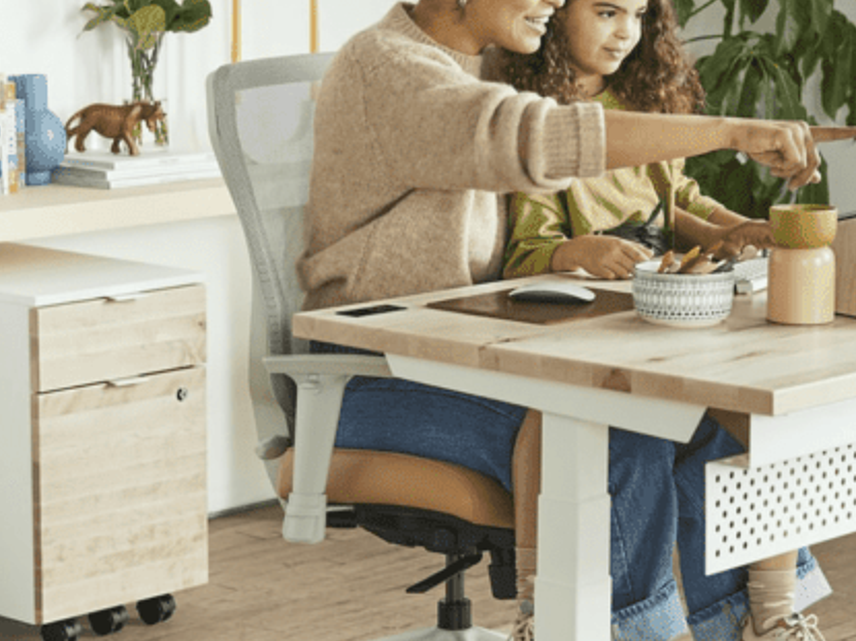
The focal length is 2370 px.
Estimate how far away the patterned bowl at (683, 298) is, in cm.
264.3
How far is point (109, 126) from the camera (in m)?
4.215
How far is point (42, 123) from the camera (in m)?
4.102
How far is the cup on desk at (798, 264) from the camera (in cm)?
266.2
